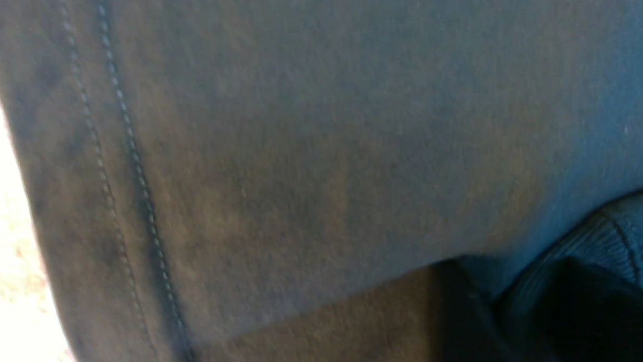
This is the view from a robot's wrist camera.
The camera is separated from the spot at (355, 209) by 4.0 inches.
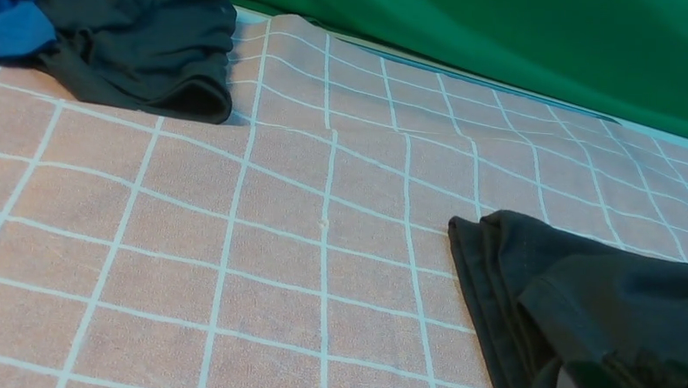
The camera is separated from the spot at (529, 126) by 23.9 inches.
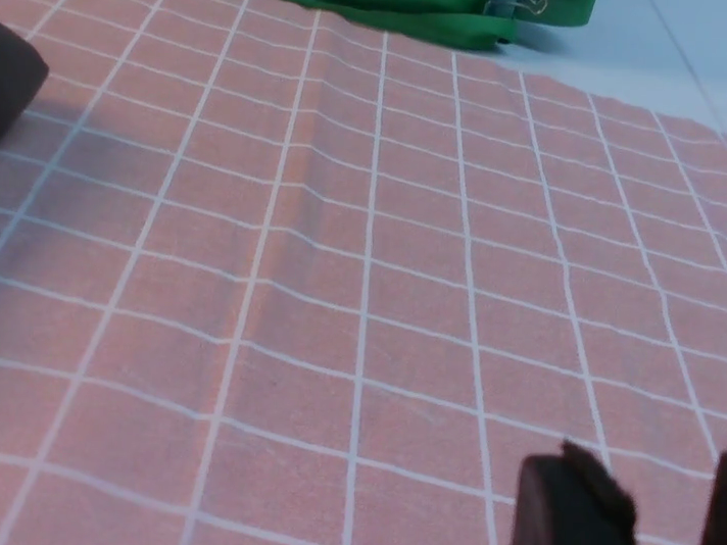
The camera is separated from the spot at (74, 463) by 11.0 inches.
